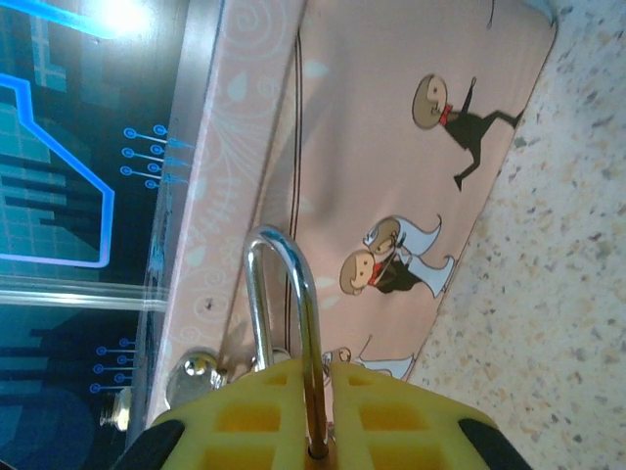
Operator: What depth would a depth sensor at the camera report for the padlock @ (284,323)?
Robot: 0.103 m
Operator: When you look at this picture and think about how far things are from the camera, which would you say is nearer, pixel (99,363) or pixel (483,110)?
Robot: pixel (483,110)
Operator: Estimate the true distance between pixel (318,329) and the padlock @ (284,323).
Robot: 0.025 m
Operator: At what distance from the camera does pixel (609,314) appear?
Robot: 0.082 m
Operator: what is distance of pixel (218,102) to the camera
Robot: 0.077 m
